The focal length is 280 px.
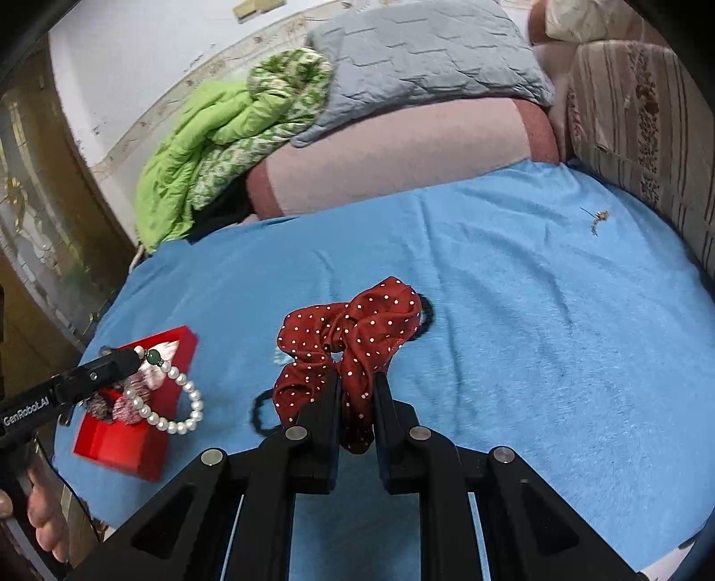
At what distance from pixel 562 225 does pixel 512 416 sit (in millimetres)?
305

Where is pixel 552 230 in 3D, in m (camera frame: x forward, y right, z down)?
(0.305, 0.287, -0.111)

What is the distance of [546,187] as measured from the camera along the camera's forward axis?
38.8cm

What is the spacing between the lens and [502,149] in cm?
46.8

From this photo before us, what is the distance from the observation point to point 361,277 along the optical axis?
368mm

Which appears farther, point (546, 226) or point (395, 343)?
point (546, 226)

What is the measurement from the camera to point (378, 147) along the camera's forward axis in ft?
1.721

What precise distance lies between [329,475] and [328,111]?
0.642 meters

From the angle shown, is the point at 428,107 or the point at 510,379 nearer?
the point at 510,379

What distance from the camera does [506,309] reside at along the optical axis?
0.252m

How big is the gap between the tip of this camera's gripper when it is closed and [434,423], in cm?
11.1

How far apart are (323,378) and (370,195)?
1.812 ft

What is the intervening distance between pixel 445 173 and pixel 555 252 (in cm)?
34.6

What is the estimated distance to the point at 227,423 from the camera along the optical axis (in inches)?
10.10

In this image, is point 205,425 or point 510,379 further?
point 205,425

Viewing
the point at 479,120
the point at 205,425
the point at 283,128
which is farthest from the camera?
the point at 283,128

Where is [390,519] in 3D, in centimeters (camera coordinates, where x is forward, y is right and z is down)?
(15.3, 2.7, 15.2)

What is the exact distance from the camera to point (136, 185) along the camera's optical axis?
87.6 centimetres

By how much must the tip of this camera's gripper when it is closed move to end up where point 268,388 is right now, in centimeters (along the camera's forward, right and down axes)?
(14.9, -9.2, 5.0)

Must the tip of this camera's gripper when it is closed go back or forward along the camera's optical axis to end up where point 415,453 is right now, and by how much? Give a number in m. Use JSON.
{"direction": "back", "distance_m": 0.058}

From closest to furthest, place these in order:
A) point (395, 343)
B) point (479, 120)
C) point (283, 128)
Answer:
point (395, 343) → point (479, 120) → point (283, 128)

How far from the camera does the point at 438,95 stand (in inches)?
17.96

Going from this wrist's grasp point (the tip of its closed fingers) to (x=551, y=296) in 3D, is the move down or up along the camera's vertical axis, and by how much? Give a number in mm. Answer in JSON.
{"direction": "up", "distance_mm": 49}

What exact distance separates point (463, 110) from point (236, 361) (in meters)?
0.658

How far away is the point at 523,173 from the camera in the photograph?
44.6 centimetres

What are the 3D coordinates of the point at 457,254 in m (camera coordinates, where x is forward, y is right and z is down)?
(0.338, 0.138, -0.070)

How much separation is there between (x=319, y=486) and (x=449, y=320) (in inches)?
9.32
